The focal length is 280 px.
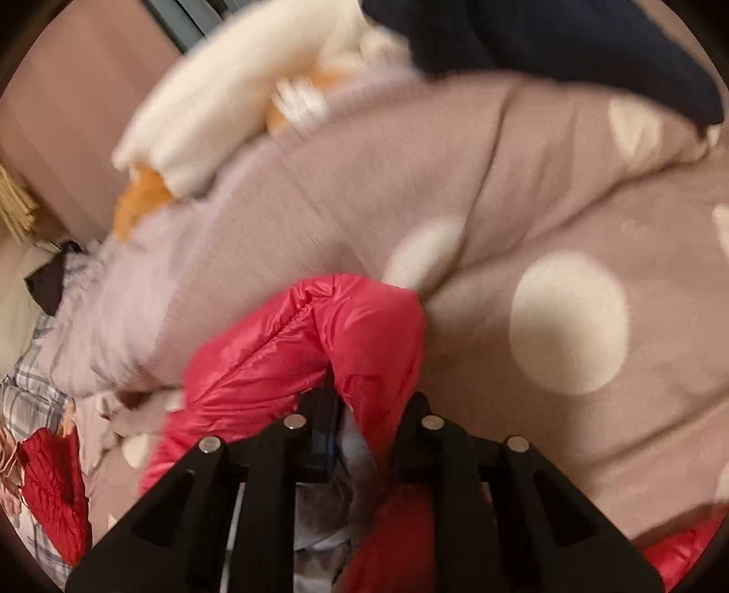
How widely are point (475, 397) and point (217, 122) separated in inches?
11.26

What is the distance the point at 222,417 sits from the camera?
0.099m

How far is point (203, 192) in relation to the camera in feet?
0.784

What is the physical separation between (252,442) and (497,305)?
123 millimetres

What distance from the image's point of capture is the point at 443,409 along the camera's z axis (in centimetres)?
11.8

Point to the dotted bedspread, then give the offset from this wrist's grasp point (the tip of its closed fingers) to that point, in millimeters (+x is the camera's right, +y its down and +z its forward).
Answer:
[570,319], offset (93, -28, -26)

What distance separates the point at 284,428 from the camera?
7.5cm

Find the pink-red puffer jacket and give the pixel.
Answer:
[319,338]

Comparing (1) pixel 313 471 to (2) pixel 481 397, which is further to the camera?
(2) pixel 481 397

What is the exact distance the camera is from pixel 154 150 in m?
0.198

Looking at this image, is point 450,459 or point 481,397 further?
point 481,397

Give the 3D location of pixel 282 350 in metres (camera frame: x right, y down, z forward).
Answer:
(-0.033, 0.020, 0.108)

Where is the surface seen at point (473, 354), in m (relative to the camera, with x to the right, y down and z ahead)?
(0.052, 0.025, 0.125)

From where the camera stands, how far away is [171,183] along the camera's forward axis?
219mm

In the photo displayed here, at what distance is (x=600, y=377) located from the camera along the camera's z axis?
0.084 meters

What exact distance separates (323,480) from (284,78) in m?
0.277

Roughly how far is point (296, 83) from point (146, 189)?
0.636 ft

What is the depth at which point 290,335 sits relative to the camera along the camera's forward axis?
11.0 centimetres
